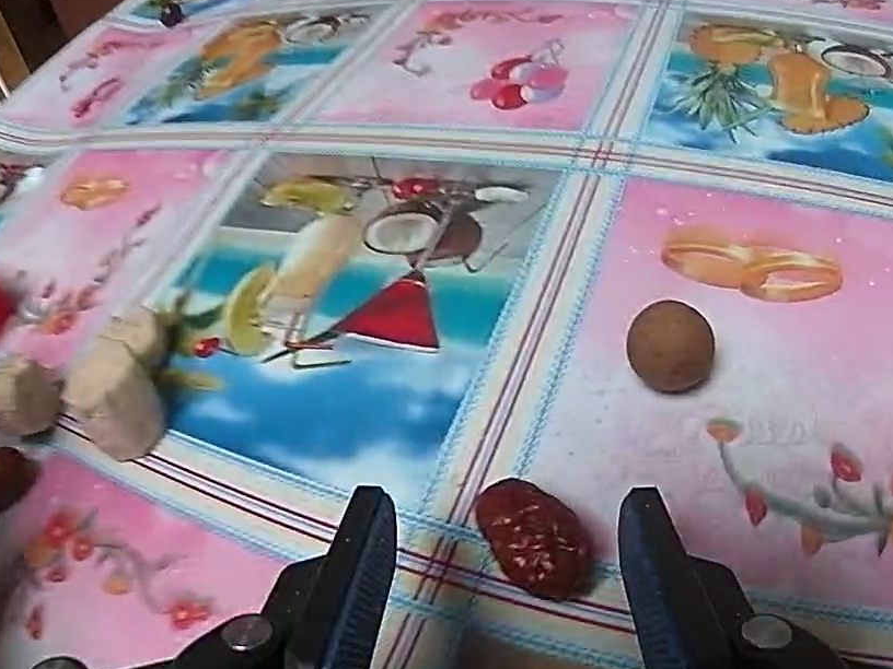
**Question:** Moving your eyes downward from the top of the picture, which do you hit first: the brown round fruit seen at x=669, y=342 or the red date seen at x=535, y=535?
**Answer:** the brown round fruit

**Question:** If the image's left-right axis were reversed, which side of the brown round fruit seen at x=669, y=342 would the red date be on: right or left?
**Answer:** right

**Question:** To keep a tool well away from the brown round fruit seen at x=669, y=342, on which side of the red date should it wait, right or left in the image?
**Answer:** left

